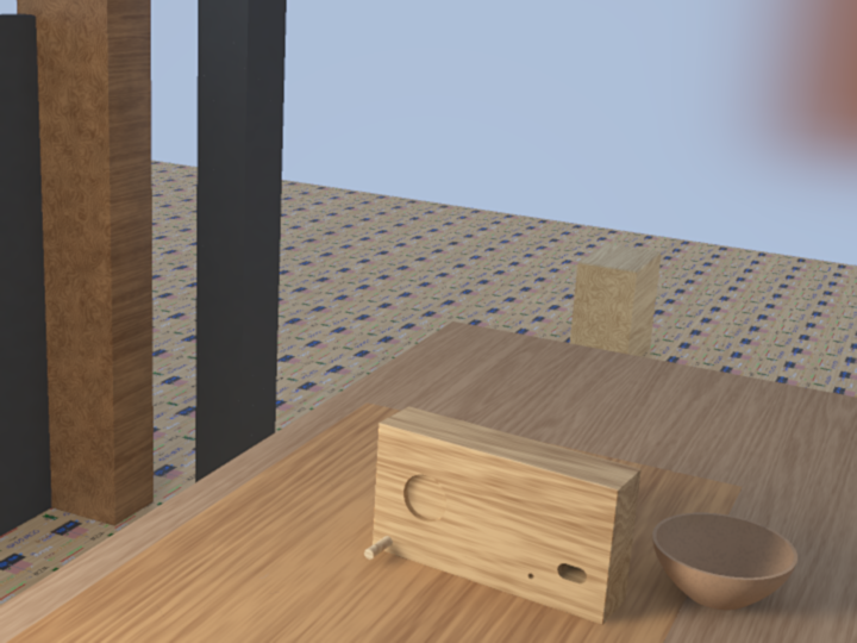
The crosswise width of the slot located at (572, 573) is 0.012 m.
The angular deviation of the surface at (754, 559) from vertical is 39 deg.
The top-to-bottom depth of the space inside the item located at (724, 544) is 0.035 m.
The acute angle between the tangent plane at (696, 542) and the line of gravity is 36 deg.
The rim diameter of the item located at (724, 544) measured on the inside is 0.093 m.
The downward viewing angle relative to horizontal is 17 deg.
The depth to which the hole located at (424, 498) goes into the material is 0.006 m.
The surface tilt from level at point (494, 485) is 90 deg.
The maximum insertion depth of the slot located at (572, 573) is 0.016 m.
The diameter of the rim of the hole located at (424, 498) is 0.035 m.
